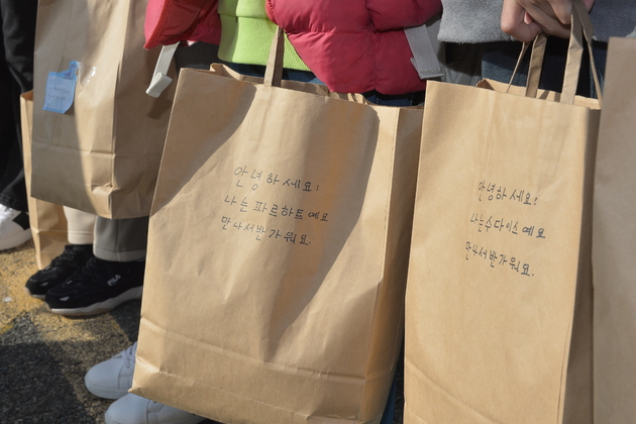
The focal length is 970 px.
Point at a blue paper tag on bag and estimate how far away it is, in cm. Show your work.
Position in the image: (61, 89)
Edges: (53, 111), (73, 61)
Size in the image = √((73 - 53)² + (111 - 61)²) = 54 px
Physical size ≈ 10.3 cm
Distance from the camera = focal length × physical size / size in the image = 970 × 10.3 / 54 = 185.0 cm
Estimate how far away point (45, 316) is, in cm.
223.8
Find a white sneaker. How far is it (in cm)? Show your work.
Position in the image: (146, 418)
Edges: (104, 416), (204, 419)
Size in the image = √((204 - 104)² + (419 - 416)²) = 100 px
Physical size ≈ 19.2 cm
Distance from the camera = focal length × physical size / size in the image = 970 × 19.2 / 100 = 186.2 cm
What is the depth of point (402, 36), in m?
1.50
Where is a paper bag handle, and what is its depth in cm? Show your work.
Position in the image: (571, 59)
Edges: (534, 97), (590, 18)
Size in the image = √((590 - 534)² + (97 - 18)²) = 97 px
Physical size ≈ 12.7 cm
Distance from the camera = focal length × physical size / size in the image = 970 × 12.7 / 97 = 127.0 cm
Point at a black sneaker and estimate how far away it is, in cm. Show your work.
Position in the image: (97, 288)
Edges: (47, 305), (143, 272)
Size in the image = √((143 - 47)² + (305 - 272)²) = 102 px
Physical size ≈ 23.3 cm
Distance from the camera = focal length × physical size / size in the image = 970 × 23.3 / 102 = 221.6 cm
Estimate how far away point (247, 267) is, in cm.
142.6
